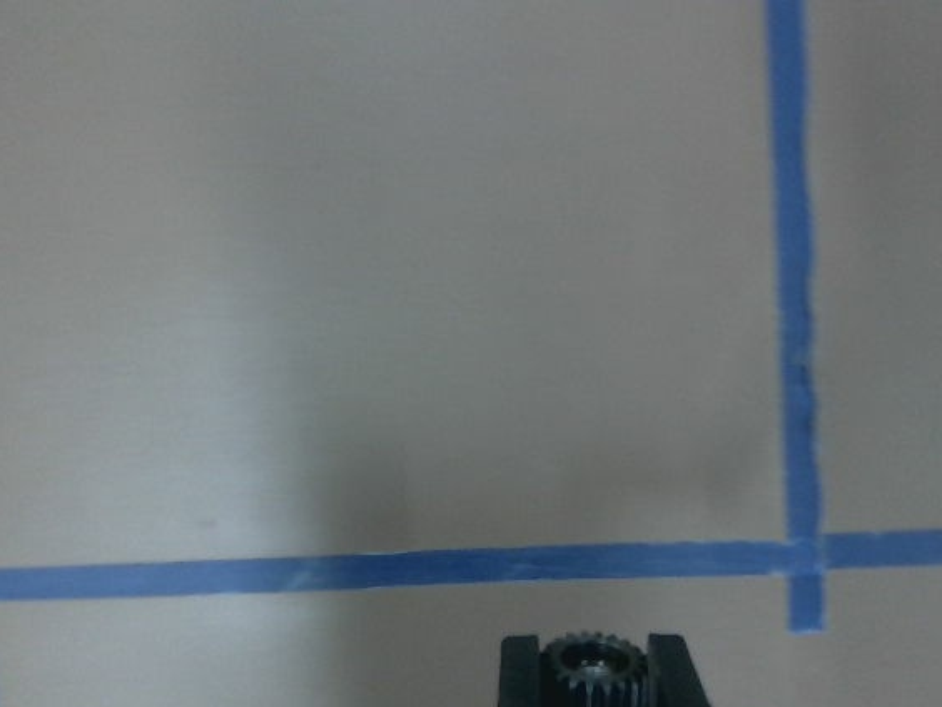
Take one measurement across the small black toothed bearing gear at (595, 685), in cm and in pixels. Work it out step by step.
Actual size: about 1.8 cm
Endpoints: (544, 688), (645, 683)
Size in pixels = sqrt((645 - 544)^2 + (688 - 683)^2) = 101 px
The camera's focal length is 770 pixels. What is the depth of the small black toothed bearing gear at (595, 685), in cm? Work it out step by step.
Distance from the camera = focal length * actual size / size in pixels = 770 * 1.8 / 101 = 13.7 cm
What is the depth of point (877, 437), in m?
0.205
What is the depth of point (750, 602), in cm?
21.3
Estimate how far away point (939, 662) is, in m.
0.213
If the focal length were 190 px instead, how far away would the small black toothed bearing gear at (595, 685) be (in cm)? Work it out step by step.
Distance from the camera = focal length * actual size / size in pixels = 190 * 1.8 / 101 = 3.4 cm
